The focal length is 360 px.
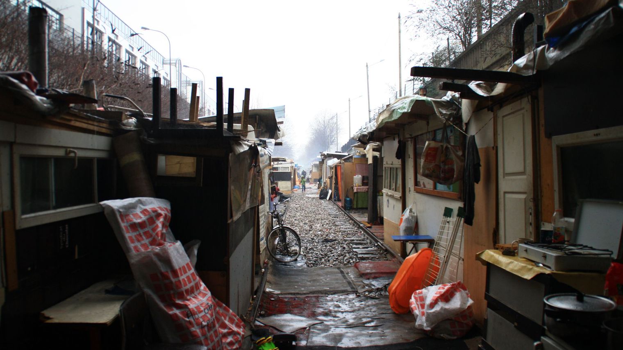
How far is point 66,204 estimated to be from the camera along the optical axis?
3482 mm

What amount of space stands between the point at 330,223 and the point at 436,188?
10080mm

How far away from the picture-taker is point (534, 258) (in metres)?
3.29

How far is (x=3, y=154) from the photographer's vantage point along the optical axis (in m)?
2.66

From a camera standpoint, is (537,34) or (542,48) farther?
(537,34)

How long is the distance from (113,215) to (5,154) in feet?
3.07

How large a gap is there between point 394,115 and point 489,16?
687 centimetres

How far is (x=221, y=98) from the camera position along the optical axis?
4867 mm

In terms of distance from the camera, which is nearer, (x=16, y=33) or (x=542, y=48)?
(x=542, y=48)

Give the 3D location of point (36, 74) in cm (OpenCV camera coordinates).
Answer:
(-266, -97, 348)

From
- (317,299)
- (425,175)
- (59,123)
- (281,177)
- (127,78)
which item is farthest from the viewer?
(281,177)

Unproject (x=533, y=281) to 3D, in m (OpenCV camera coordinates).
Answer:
(1.97, 0.95, 3.20)

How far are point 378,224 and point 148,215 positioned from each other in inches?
546

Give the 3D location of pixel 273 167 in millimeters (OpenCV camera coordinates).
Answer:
(-3497, -673, 32812)

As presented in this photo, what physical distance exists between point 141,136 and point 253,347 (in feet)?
10.4

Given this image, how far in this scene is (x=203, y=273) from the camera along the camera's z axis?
4.80m

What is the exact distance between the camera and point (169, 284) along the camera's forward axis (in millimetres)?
3521

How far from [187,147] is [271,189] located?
1099cm

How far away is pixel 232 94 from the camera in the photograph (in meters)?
5.36

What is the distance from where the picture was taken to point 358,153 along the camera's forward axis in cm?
2239

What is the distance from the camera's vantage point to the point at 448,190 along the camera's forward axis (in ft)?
22.7

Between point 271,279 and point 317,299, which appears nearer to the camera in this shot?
point 317,299

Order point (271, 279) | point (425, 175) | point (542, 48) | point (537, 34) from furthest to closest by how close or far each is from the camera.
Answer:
point (271, 279), point (425, 175), point (537, 34), point (542, 48)
